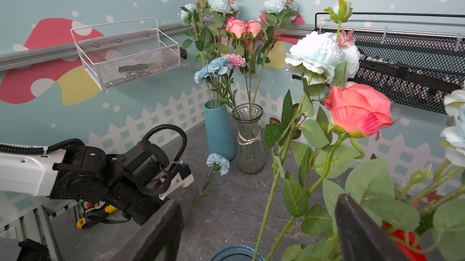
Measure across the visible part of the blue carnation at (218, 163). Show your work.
Physical span ≈ 7.6 cm
Opposite edges: (208, 156), (228, 170)
Span in pixels = sqrt((228 - 208)^2 + (170 - 156)^2) = 24 px
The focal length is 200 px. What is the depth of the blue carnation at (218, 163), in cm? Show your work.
Depth = focal length * physical span / span in pixels = 200 * 7.6 / 24 = 63.3 cm
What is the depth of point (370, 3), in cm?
53.5
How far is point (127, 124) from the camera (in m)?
0.77
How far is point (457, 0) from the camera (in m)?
0.44
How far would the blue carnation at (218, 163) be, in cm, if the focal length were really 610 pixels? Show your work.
Depth = focal length * physical span / span in pixels = 610 * 7.6 / 24 = 193.2 cm
